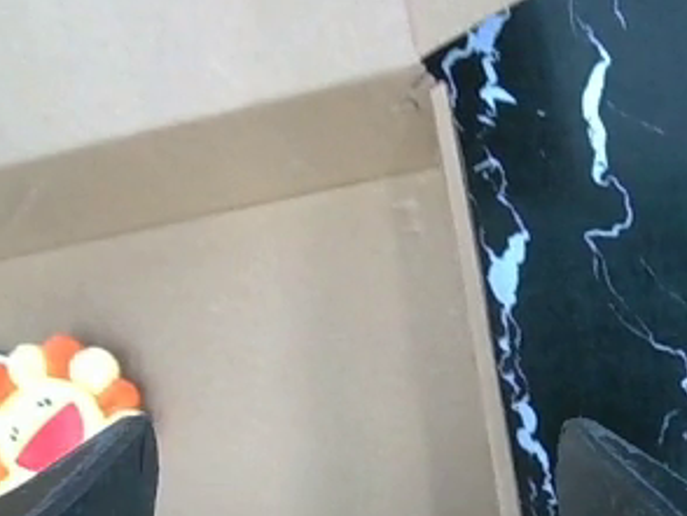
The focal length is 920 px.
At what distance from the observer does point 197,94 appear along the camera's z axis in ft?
1.03

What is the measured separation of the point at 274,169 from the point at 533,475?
5.67 inches

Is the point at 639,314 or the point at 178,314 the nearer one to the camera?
the point at 639,314

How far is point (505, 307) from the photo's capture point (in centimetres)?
32.8

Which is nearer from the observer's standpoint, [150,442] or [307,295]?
[150,442]

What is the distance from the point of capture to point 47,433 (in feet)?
1.08

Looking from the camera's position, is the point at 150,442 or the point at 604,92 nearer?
the point at 150,442

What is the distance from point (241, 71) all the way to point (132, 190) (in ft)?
0.23

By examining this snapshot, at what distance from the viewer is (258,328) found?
348 millimetres

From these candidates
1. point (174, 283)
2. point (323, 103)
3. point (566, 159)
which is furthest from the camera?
point (174, 283)

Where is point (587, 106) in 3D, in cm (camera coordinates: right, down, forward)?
(9.1, -5.6, 34.3)

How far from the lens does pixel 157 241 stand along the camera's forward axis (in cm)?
37.0

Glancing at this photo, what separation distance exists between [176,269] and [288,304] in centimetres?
5.0

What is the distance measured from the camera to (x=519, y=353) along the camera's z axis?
32.2 cm

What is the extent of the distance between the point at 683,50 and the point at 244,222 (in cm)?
17.7

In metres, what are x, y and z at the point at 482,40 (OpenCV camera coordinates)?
(0.054, -0.084, 0.361)

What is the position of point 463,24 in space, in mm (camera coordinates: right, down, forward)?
(38, -74, 295)

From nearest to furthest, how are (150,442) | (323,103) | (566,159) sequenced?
(150,442) → (323,103) → (566,159)

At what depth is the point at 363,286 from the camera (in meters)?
0.34

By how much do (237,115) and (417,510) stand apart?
0.486 feet

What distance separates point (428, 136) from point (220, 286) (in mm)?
98

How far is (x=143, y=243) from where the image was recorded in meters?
0.37

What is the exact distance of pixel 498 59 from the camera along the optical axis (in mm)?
357
